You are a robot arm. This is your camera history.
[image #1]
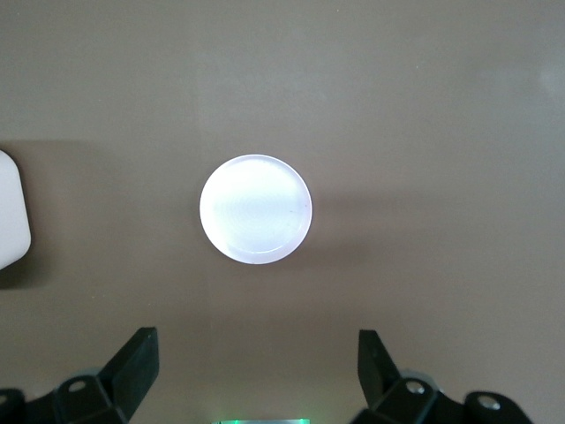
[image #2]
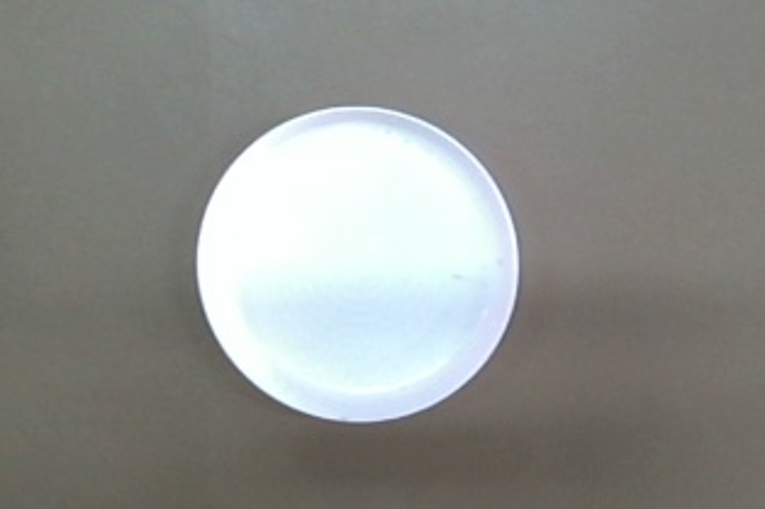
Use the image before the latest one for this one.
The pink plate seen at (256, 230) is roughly 19 centimetres across.
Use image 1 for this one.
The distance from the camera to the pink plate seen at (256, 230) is 59 centimetres.
